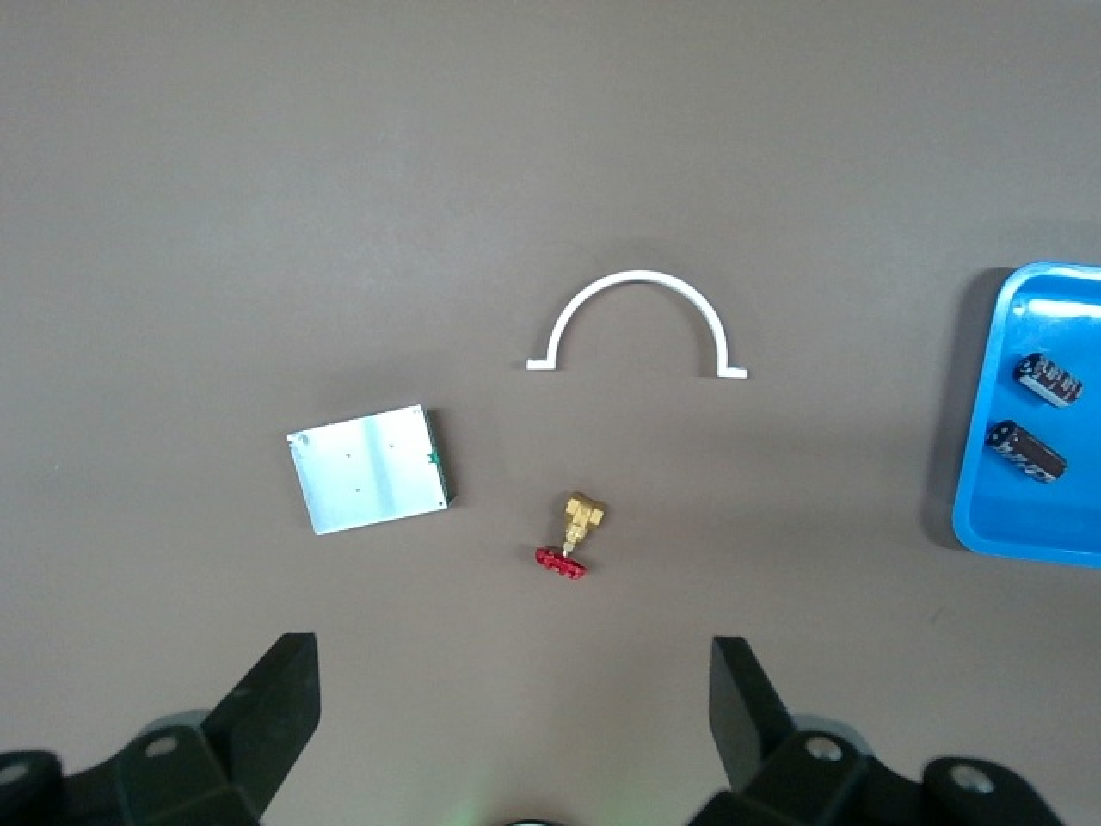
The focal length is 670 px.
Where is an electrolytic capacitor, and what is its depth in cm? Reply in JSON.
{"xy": [1007, 437], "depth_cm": 59.2}
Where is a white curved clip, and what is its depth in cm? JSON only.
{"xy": [637, 276], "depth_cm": 59.3}
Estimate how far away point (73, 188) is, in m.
0.622
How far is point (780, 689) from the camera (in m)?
0.662
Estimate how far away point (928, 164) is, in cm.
58.7
